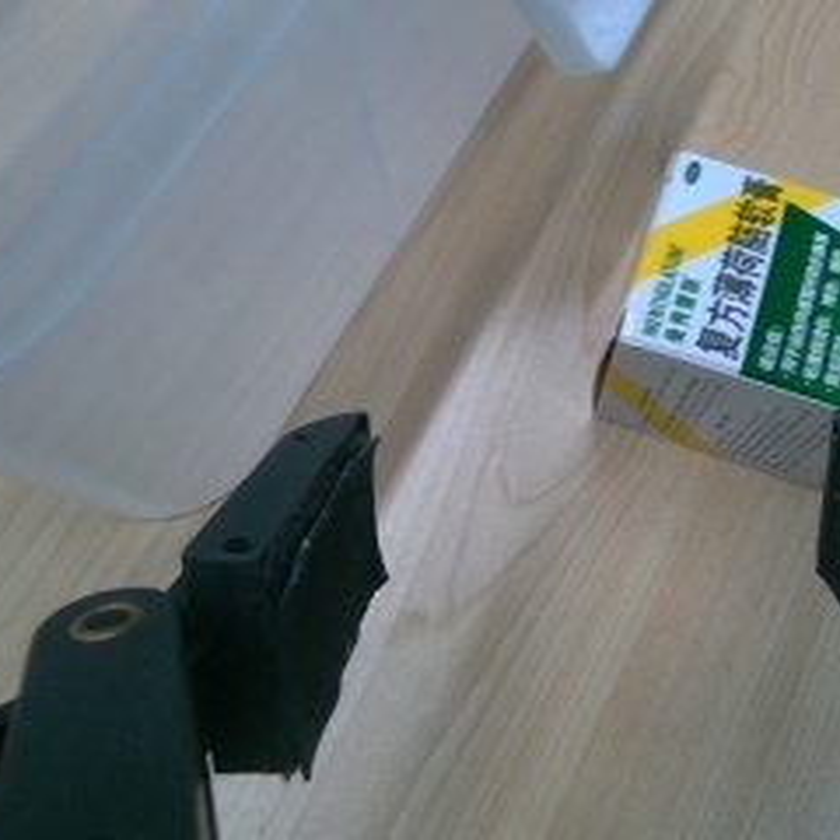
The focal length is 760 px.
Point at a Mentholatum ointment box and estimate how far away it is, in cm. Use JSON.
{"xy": [785, 323], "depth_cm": 14.4}
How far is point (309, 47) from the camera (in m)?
0.217
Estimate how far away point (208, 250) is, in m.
0.195
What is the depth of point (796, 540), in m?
0.174
